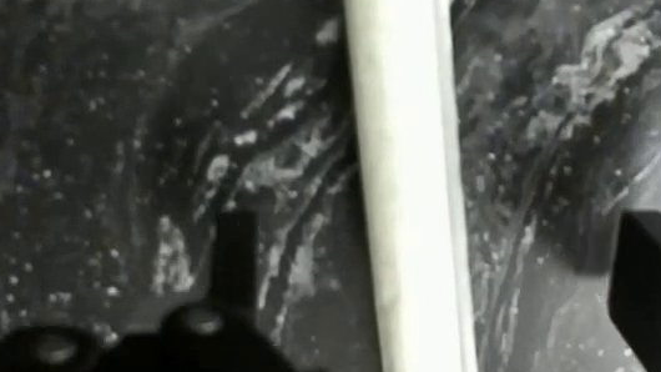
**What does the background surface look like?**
It is dark and mottled with whitish streaks and specks, much like marble.

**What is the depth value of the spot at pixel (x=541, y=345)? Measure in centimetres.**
18.1 cm

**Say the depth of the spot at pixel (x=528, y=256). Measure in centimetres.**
17.6 cm

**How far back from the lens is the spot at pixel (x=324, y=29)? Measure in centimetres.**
16.6 cm

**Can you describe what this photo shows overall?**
A long, pale, strip-like object runs from the top of the view to the bottom, over a dark background with lighter streaks and specks. Blurry black parts, probably the gripper's, show at the lower left and the right edge.

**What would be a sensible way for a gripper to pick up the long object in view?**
Close the fingers gently across its narrow sides, since it isn't clear how sturdy it is.

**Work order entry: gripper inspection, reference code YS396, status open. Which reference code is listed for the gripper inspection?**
The reference code listed is YS396.

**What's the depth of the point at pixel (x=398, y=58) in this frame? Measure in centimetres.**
16.3 cm

